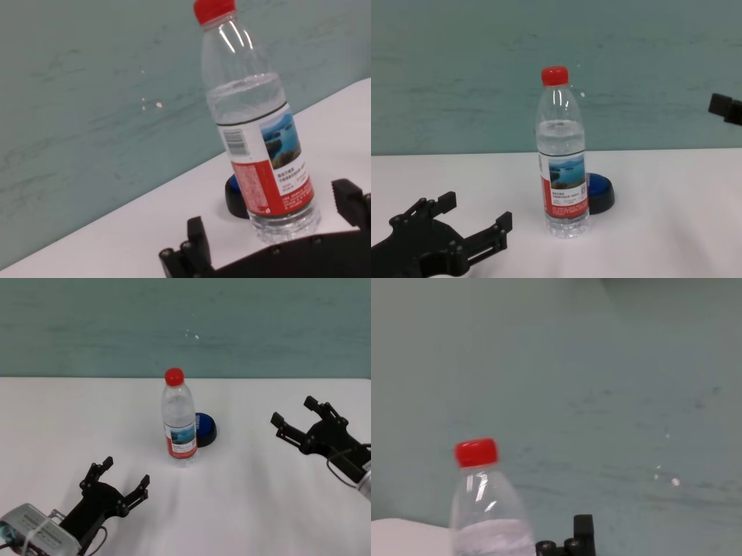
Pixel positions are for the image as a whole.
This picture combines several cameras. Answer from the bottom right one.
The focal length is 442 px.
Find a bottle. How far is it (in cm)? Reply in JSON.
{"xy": [493, 545], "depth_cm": 32.9}
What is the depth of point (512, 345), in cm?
66.7
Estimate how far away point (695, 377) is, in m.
0.50
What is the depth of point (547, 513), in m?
0.71
